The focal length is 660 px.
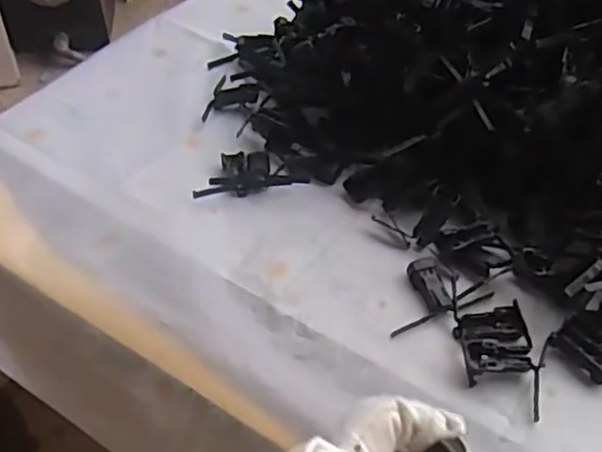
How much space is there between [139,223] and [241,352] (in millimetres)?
146

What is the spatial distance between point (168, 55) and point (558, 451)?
1.770 ft

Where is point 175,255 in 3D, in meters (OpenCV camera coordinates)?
(-0.096, 0.022, 0.504)

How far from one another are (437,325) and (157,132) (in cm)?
31.8

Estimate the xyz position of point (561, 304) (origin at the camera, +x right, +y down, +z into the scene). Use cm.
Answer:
(19.2, 5.7, 48.3)

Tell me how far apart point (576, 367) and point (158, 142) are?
39.6 centimetres

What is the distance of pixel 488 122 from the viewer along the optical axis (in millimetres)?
512

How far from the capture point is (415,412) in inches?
10.63

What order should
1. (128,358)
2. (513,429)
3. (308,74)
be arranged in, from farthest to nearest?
(308,74)
(128,358)
(513,429)

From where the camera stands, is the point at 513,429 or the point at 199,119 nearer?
the point at 513,429

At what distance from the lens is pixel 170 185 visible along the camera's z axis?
1.851 feet

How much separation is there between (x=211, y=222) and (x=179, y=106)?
16.8cm

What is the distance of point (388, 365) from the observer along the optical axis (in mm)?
447

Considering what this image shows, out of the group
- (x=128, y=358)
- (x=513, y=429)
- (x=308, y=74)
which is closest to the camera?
(x=513, y=429)

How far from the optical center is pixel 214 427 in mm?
431

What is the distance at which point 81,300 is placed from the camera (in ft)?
1.558

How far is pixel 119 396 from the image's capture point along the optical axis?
0.462 metres

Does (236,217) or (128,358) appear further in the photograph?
(236,217)

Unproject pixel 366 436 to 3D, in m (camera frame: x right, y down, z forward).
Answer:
(0.026, 0.083, 0.259)

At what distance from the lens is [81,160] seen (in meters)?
0.585

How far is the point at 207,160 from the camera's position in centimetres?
59.6

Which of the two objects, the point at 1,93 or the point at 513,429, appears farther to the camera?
the point at 1,93

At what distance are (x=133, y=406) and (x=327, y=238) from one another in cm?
19.2
